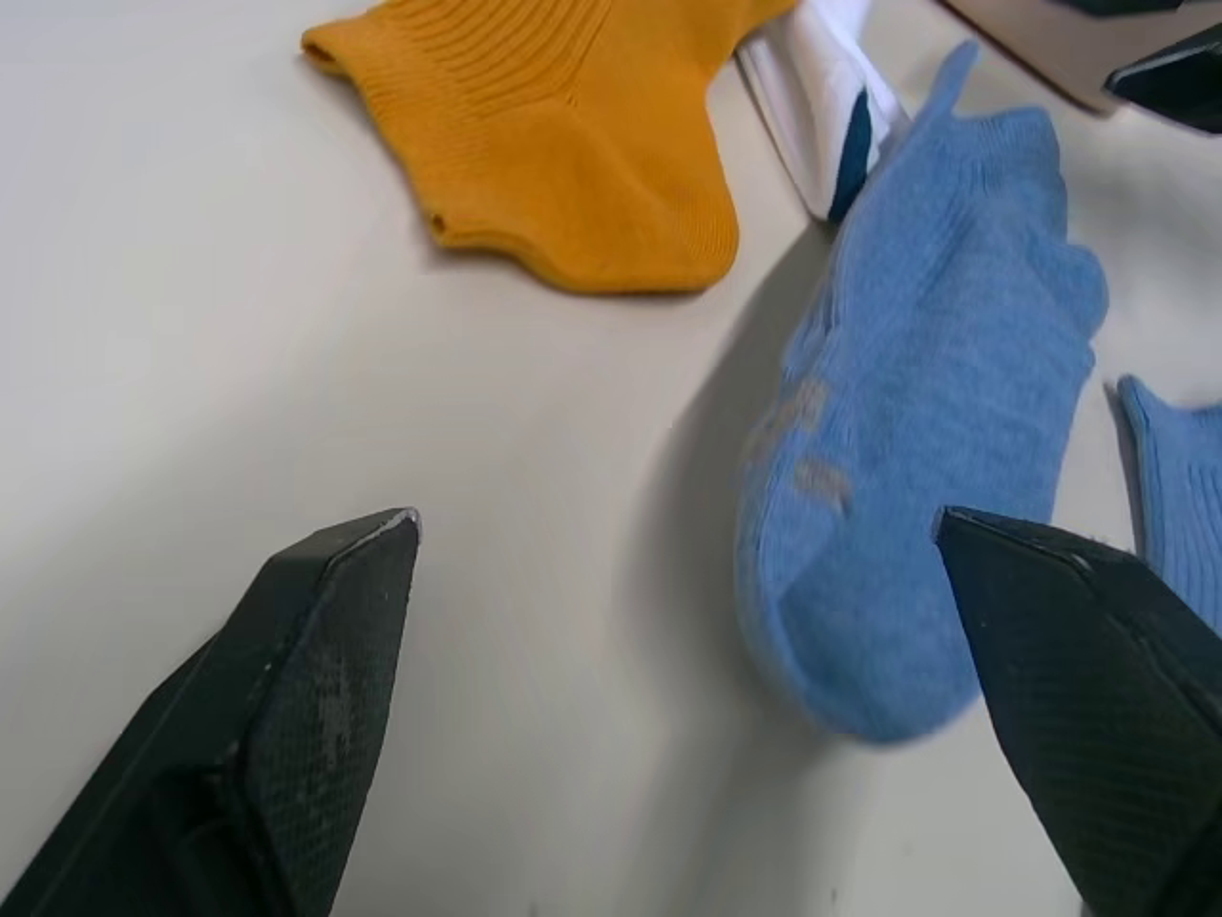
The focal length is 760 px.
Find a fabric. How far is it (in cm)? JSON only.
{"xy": [829, 109], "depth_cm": 20.2}
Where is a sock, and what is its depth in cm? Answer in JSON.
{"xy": [940, 358], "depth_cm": 15.3}
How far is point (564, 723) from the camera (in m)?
0.119
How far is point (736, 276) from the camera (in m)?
0.185
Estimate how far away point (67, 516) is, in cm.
10.8
